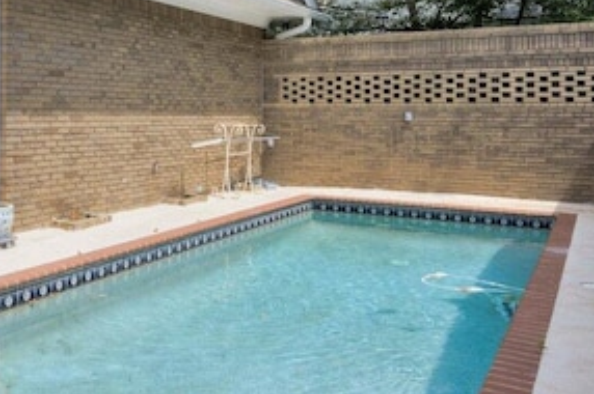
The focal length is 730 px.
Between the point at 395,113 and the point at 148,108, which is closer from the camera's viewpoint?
the point at 148,108

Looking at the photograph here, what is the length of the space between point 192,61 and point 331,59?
2920 mm

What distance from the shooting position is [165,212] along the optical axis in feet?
31.1

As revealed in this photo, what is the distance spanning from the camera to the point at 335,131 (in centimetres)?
1287

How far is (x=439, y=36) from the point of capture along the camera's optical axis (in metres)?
12.2

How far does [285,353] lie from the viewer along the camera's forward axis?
17.5ft

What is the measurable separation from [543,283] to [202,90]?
626cm

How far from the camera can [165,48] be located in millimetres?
10066

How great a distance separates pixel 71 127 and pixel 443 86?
6.42 meters

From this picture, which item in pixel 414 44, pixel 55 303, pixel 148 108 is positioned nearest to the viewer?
pixel 55 303

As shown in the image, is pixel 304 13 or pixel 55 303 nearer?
pixel 55 303

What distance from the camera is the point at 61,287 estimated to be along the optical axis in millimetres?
6063

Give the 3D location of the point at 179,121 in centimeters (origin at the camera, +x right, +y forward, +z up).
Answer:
(-173, 1059, 111)

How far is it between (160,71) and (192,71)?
34.8 inches

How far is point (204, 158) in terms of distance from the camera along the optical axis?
11435 mm

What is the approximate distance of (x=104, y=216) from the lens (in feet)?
28.1

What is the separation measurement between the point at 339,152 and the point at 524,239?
3.79 m

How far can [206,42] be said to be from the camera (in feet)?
36.8

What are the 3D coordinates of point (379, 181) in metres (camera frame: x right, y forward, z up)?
(1.32, 12.78, 0.30)

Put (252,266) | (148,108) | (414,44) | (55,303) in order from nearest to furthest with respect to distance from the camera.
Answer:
(55,303) < (252,266) < (148,108) < (414,44)

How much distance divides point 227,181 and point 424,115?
3.41 m

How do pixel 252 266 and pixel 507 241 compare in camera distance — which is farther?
pixel 507 241

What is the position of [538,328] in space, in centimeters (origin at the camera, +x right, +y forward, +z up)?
(149, 514, -81)
